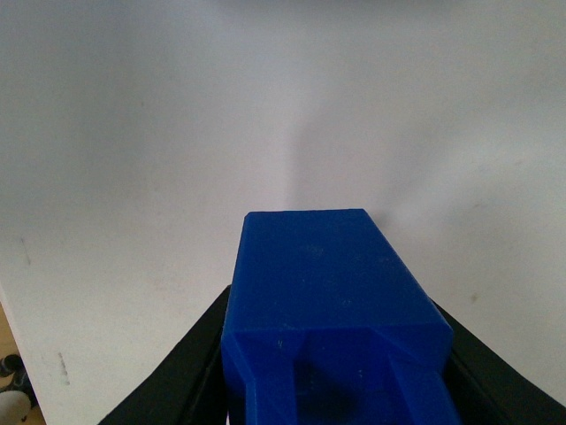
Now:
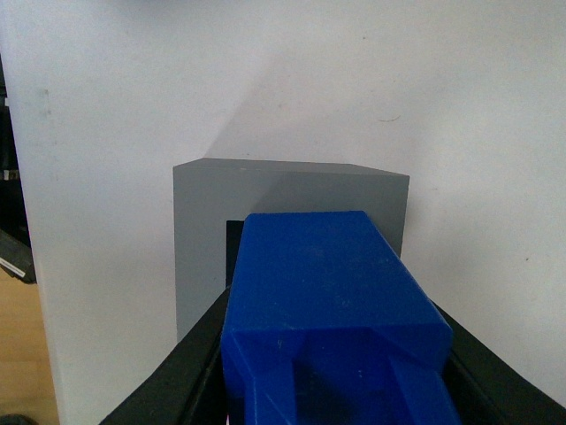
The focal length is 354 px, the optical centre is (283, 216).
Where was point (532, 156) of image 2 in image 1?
out of view
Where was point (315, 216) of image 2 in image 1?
moved
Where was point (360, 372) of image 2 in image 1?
on the gripper
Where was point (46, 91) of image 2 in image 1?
out of view
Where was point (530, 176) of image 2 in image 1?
out of view
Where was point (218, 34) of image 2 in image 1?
out of view
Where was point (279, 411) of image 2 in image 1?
on the gripper
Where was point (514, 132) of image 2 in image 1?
out of view
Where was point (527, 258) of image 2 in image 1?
out of view
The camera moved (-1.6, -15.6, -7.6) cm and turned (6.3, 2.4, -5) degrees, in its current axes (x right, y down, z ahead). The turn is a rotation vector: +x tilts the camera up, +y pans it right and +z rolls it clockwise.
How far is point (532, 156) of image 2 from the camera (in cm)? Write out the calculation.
Match in image 1: out of view, so can't triangulate
Depth ≈ 22.2 cm
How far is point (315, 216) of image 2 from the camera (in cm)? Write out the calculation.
Match in image 1: it moved, so can't triangulate
Depth ≈ 12.0 cm
